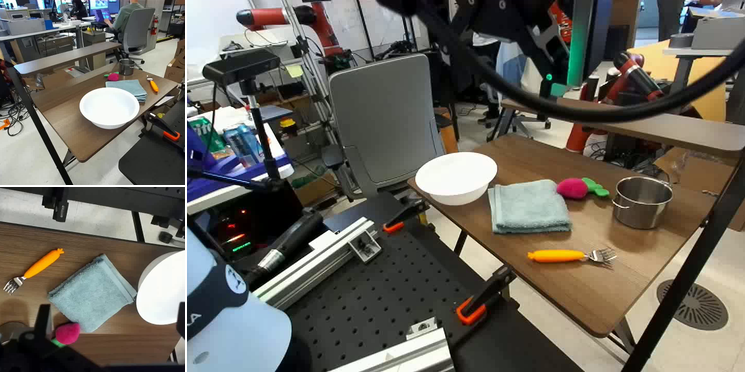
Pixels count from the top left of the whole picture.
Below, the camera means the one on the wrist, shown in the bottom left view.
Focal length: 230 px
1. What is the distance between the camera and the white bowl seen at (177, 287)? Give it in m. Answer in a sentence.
Looking through the camera, the white bowl seen at (177, 287) is about 0.611m away.
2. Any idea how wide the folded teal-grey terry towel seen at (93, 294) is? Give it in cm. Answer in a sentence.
The folded teal-grey terry towel seen at (93, 294) measures 17.2cm across.
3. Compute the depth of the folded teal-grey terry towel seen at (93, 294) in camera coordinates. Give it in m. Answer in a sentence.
From the lens, the folded teal-grey terry towel seen at (93, 294) is about 0.567m away.
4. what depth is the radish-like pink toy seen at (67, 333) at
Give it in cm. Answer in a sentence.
The estimated depth of the radish-like pink toy seen at (67, 333) from the camera is 59.7cm.
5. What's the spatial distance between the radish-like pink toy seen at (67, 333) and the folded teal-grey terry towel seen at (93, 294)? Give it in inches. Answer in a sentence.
The distance of the radish-like pink toy seen at (67, 333) from the folded teal-grey terry towel seen at (93, 294) is about 4.8in.
